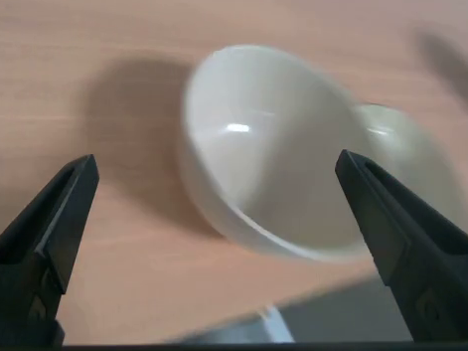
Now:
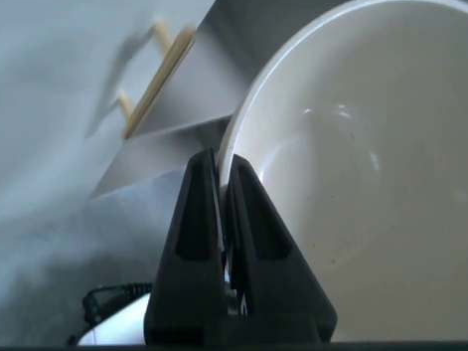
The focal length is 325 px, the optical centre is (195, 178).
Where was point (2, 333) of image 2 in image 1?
out of view
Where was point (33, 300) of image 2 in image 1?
out of view
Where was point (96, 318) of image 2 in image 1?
out of view
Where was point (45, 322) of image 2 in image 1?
out of view
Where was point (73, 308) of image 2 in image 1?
out of view
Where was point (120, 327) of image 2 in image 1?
out of view
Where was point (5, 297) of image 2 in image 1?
out of view
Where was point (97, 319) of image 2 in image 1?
out of view
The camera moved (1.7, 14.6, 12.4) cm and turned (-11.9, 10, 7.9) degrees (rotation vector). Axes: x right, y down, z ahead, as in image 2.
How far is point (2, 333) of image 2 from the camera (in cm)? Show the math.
Same point in image 1: out of view, so can't triangulate
Estimated depth ≈ 63.8 cm
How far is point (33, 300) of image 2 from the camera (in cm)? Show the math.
Same point in image 1: out of view, so can't triangulate
Estimated depth ≈ 68.1 cm
